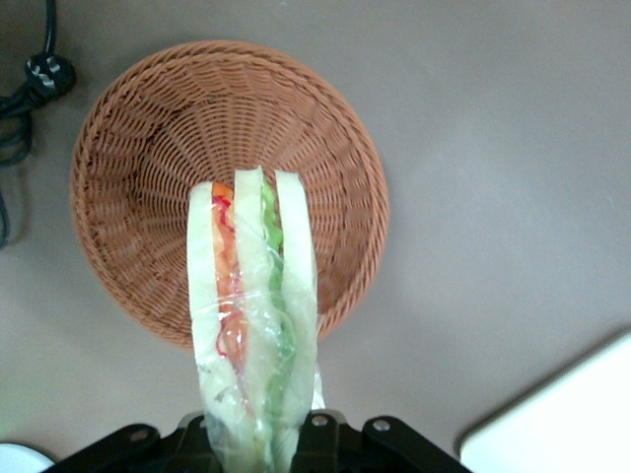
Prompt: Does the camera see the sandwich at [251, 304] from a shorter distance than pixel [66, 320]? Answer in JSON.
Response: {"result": true}

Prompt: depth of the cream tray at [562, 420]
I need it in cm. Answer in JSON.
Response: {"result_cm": 43.6}

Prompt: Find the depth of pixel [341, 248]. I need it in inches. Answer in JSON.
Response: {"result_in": 14.8}

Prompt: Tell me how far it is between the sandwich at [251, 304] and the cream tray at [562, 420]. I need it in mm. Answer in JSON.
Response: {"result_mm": 466}

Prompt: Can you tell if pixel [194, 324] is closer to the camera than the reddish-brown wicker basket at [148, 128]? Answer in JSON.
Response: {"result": true}

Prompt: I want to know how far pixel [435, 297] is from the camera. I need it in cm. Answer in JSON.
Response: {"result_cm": 40.9}

